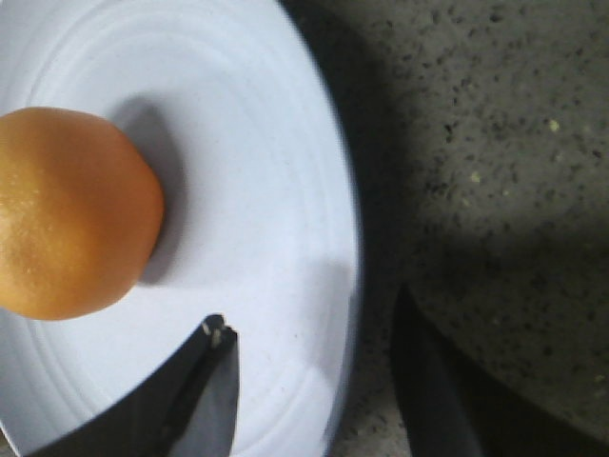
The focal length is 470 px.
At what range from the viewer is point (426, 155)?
5.28 inches

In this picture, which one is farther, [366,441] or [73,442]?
[366,441]

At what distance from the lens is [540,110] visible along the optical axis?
0.119 meters

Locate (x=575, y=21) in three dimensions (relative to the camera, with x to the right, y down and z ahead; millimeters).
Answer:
(66, -47, 114)

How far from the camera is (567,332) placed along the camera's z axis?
0.386ft

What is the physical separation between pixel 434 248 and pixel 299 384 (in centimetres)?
6.1

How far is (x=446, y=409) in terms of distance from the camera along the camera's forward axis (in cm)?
7.2

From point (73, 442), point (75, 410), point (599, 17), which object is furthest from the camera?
point (75, 410)

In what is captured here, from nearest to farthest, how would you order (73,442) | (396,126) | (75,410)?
(73,442) → (396,126) → (75,410)

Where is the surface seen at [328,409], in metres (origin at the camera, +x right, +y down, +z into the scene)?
(0.008, 0.053, 0.131)

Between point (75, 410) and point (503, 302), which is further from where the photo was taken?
point (75, 410)

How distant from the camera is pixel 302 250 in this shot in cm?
15.2

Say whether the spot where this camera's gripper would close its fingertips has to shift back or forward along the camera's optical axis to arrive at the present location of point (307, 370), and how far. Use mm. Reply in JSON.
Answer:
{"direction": "forward", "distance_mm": 30}

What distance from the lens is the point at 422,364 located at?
3.36 inches

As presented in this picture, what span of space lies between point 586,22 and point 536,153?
0.106ft

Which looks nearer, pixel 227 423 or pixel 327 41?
pixel 227 423

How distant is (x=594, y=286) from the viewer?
11.4 cm

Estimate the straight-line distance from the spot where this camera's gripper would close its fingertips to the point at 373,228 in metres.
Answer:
0.044

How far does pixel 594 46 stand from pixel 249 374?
111 mm

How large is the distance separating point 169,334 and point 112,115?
0.097 meters

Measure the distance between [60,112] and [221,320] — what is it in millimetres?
90

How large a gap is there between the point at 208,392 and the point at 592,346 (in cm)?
9.3

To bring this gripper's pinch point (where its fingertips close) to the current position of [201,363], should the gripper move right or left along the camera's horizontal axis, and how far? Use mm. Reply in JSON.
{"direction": "left", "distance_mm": 22}

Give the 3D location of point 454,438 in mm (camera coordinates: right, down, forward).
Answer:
(21, 30, 64)

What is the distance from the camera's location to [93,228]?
148 mm

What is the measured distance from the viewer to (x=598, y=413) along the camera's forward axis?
4.52 inches

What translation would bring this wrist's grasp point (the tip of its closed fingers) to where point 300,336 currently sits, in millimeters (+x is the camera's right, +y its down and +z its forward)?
(-3, 7, 36)
